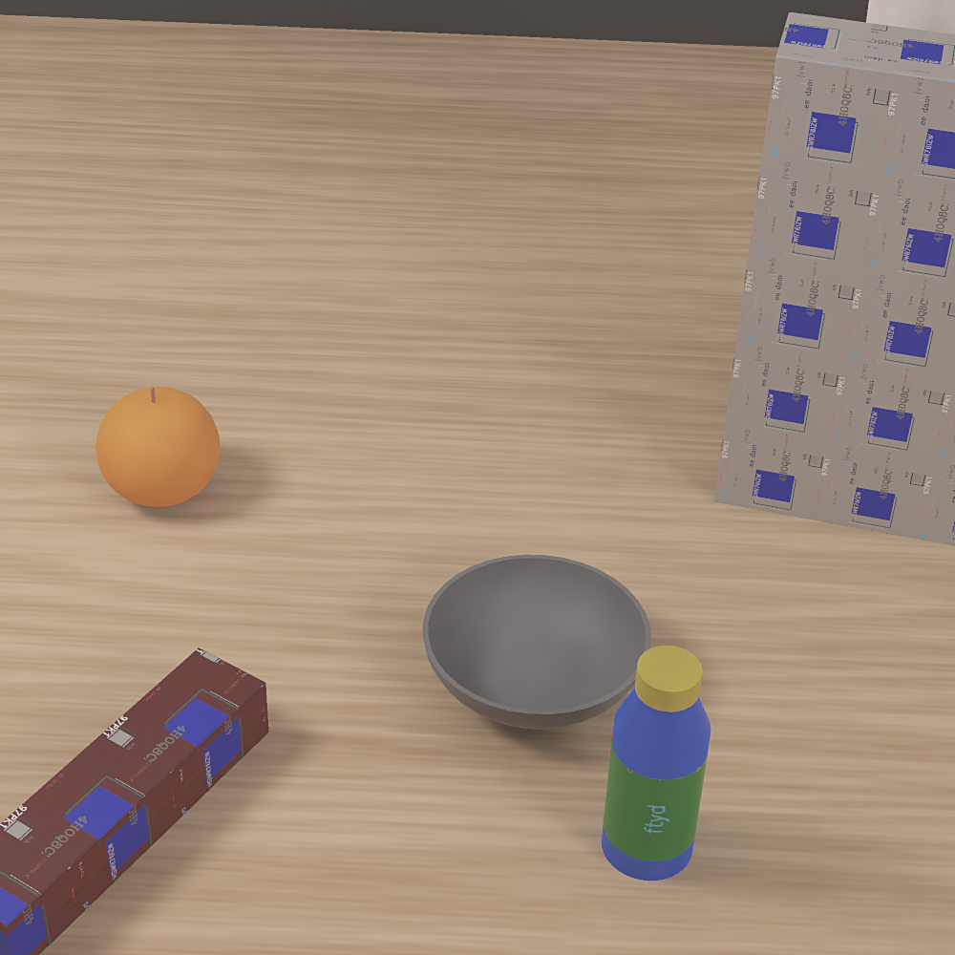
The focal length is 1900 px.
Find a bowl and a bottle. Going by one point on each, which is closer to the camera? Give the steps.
Bowl: at (536, 640), depth ~ 105.8 cm
Bottle: at (657, 768), depth ~ 88.3 cm
Comparison: 88.3 < 105.8
Closer to the camera: bottle
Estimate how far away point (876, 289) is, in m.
1.04
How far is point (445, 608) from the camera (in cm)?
104.2
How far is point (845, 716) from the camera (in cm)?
102.5
